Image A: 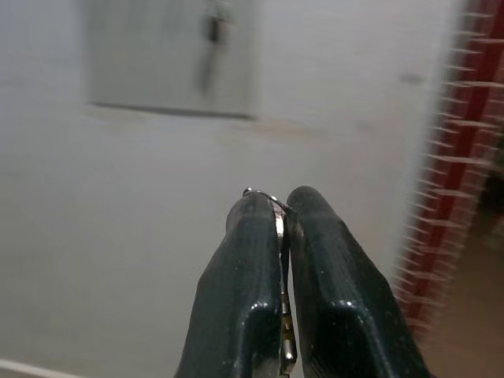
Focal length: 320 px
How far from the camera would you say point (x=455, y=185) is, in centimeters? 48.1 centimetres
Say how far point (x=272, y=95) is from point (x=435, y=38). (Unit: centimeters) 23.8 centimetres
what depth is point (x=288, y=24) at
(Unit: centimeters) 46.3 centimetres
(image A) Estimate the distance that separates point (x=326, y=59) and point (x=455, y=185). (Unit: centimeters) 27.1 centimetres
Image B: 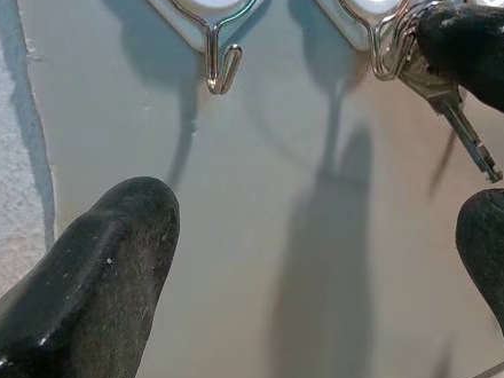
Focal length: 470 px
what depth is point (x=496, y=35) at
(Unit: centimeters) 12.1 centimetres
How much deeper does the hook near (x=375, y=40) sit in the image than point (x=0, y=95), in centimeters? 3.1 centimetres
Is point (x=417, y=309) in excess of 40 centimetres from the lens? no
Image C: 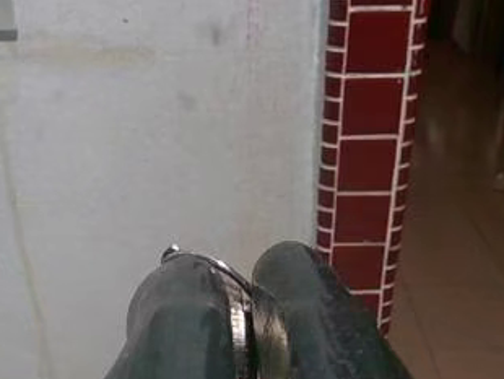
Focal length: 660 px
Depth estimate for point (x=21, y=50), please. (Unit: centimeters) 58.4 centimetres
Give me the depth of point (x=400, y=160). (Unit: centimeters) 58.4 centimetres
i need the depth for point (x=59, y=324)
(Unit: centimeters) 70.0 centimetres
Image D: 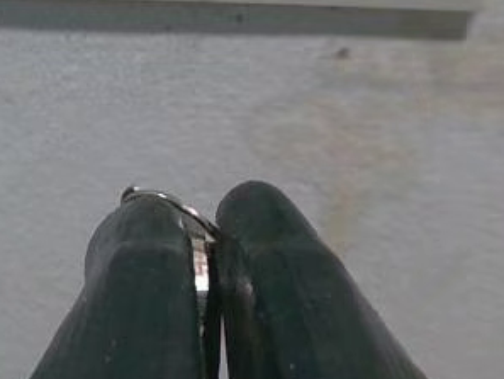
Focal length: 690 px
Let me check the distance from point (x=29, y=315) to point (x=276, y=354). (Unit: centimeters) 22.7 centimetres
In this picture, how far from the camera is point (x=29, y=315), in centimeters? 27.1 centimetres
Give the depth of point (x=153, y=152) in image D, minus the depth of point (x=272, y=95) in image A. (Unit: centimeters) -27.2 centimetres
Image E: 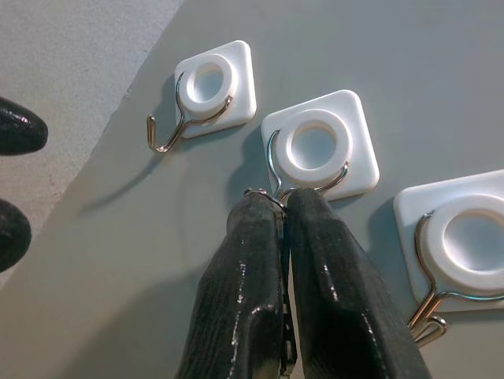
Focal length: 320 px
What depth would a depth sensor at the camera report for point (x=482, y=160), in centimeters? 11.0 centimetres
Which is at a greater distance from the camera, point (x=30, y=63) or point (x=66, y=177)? point (x=30, y=63)
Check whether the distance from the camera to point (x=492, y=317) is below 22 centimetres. yes
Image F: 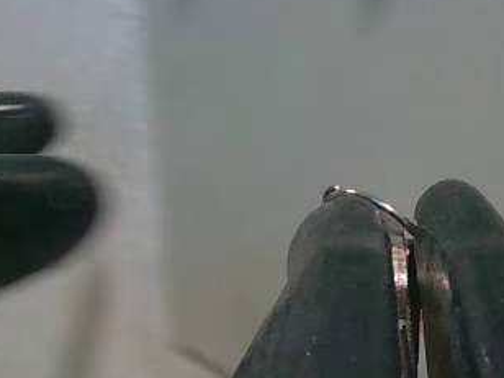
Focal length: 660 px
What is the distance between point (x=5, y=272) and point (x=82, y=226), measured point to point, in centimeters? 1.3 centimetres
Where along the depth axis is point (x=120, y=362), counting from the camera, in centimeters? 25.4 centimetres
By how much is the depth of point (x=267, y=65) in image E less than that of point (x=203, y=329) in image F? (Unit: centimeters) 4.0 centimetres
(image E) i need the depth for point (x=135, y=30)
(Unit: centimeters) 20.1 centimetres
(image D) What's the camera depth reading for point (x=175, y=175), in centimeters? 23.8 centimetres
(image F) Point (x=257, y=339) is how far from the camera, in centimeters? 6.8 centimetres
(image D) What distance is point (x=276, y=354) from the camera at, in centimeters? 6.7 centimetres
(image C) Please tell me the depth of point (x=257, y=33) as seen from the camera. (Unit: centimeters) 57.5 centimetres
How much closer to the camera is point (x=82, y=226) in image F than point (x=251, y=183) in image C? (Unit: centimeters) 51.0 centimetres
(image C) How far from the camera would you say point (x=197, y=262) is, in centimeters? 9.2 centimetres
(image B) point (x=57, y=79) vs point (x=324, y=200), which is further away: point (x=324, y=200)
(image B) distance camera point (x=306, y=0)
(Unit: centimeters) 14.7 centimetres
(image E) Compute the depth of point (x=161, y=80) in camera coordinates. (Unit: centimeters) 18.0 centimetres
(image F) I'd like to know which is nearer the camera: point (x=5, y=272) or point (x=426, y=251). point (x=426, y=251)
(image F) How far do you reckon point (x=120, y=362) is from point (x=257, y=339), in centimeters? 19.8 centimetres
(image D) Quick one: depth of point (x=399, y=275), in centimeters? 25.6 centimetres
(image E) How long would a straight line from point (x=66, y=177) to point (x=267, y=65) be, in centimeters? 13.6 centimetres
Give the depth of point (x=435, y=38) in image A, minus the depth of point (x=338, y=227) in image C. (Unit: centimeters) -17.0 centimetres
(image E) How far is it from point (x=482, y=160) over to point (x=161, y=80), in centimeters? 15.6 centimetres
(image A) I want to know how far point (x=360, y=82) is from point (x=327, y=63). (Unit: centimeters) 5.7 centimetres
